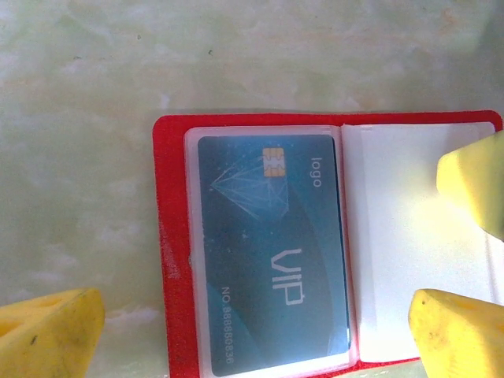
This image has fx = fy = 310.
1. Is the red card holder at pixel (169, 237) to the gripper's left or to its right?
Left.
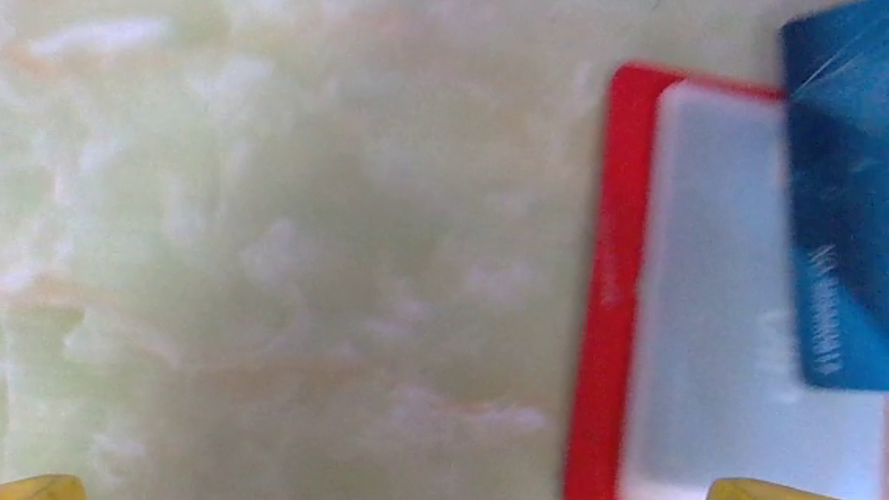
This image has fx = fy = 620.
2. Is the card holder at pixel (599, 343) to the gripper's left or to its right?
Right.
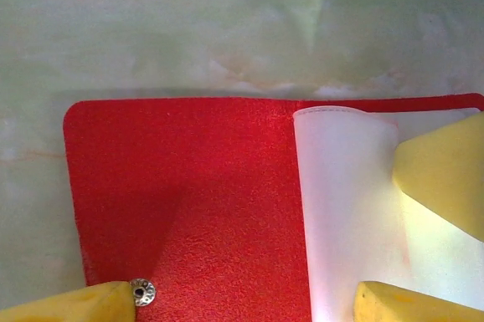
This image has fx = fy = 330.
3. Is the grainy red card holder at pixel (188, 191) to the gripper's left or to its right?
Left.
